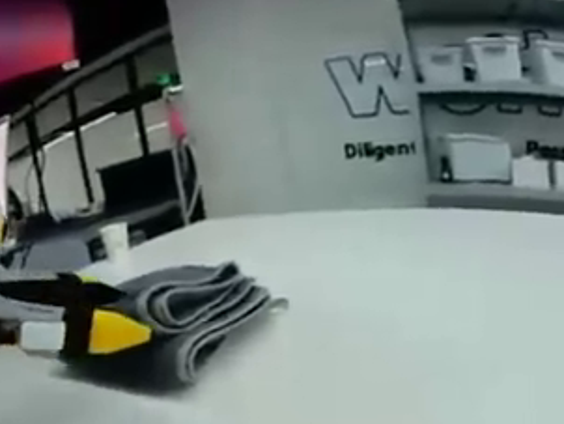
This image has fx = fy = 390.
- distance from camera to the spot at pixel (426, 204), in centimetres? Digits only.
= 263.6
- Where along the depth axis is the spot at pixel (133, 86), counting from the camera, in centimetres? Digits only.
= 389.0
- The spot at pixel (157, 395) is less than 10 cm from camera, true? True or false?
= False
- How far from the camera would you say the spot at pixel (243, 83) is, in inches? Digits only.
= 114.1
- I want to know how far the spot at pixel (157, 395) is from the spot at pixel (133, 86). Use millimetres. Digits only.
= 4158
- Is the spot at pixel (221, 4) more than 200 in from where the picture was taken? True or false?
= False
